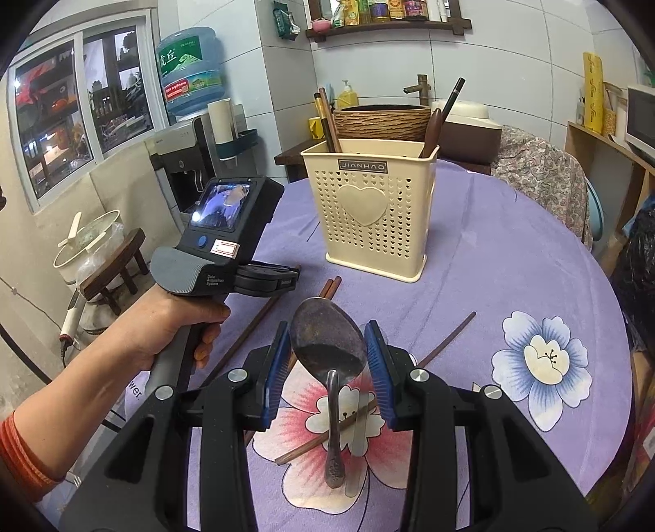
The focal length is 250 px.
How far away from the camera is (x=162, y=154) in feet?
2.774

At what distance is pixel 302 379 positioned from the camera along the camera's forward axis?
0.727 feet

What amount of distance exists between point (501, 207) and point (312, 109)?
41.22 inches

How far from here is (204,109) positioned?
2.549ft

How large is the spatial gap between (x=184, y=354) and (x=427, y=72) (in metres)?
1.281

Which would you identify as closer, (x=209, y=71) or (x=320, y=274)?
(x=320, y=274)

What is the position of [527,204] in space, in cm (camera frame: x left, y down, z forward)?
(-41.9, -12.4, 39.4)

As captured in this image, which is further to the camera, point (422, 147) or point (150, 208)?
point (150, 208)

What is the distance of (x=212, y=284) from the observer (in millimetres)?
164

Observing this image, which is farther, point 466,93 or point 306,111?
point 306,111

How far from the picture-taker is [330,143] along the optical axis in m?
0.292

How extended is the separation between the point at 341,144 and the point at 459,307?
0.804ft

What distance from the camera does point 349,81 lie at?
1.005 metres

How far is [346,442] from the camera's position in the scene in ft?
0.550

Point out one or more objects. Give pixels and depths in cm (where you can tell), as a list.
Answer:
- wooden stool (110, 270)
- single chopstick (446, 339): 22.7 cm
- cream holder (375, 204): 25.6 cm
- water dispenser (192, 163)
- metal spoon (328, 339): 10.6 cm

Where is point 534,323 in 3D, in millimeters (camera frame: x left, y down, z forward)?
(-239, 69, 211)

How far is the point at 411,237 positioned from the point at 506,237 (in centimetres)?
21.3

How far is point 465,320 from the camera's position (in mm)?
241
